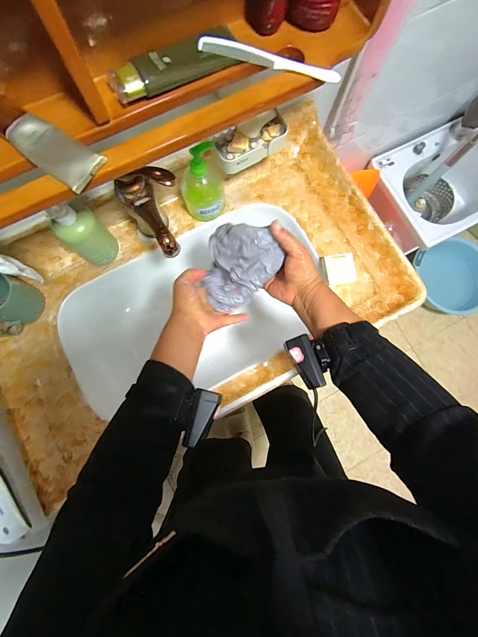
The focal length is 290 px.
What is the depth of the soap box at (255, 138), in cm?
52.6
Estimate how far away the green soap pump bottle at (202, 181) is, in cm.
55.8
